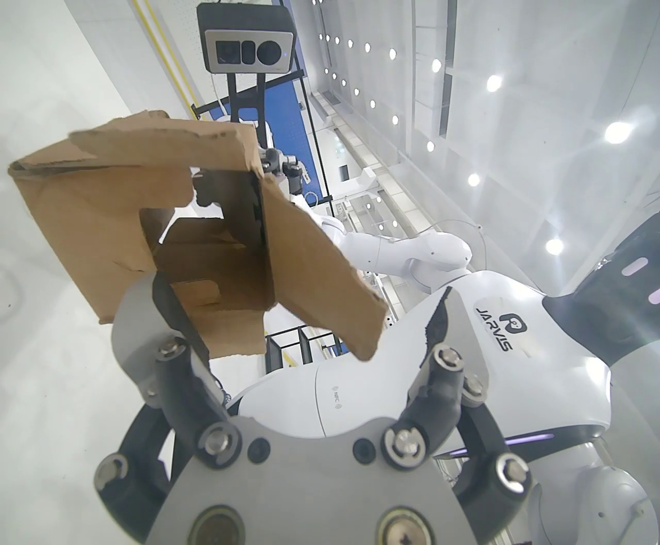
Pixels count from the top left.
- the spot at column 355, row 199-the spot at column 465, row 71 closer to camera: spot at column 465, row 71
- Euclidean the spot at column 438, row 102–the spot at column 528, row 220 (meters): 2.5
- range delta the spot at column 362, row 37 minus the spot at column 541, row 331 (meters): 4.6
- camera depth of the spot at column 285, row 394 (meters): 0.5
